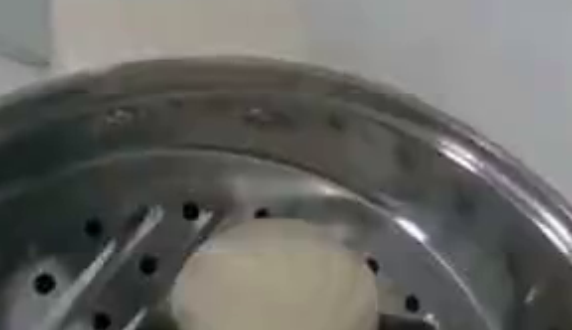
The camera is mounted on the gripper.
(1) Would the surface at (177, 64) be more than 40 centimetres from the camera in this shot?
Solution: no
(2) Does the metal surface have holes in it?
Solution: Yes, several dark round holes are visible in it.
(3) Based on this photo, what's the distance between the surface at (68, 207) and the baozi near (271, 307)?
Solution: 8.6 centimetres
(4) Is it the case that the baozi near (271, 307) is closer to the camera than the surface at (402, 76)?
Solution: yes
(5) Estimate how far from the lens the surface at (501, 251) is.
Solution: 22.7 centimetres
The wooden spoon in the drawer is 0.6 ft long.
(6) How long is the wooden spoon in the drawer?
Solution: 0.6 ft
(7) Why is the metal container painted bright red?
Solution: It isn't red; it's a shiny silver-grey.
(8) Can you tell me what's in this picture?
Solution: A pale, rounded, bun-like item sits in a shiny round metal container whose base has holes and slots, against a light background.
